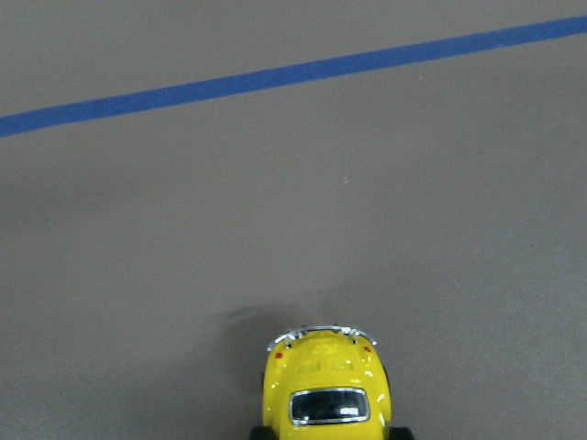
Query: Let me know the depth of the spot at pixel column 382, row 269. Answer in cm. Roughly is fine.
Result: about 21 cm
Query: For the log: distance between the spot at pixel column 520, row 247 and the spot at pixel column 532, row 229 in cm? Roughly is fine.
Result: about 1 cm
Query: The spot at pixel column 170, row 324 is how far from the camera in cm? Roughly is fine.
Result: about 20 cm
